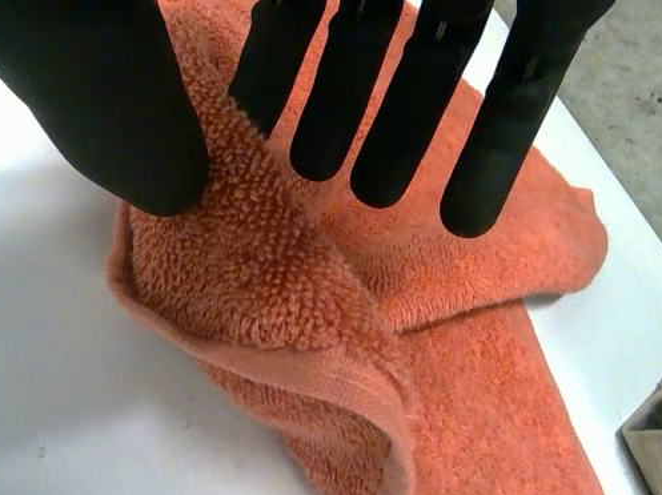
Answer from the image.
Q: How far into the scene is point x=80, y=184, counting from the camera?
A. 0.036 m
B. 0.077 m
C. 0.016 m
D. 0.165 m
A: D.
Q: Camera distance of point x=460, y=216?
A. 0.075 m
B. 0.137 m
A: B.
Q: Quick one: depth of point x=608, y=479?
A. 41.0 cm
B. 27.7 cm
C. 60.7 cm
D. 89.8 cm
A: B.
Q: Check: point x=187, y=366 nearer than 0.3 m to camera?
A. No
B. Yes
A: B.
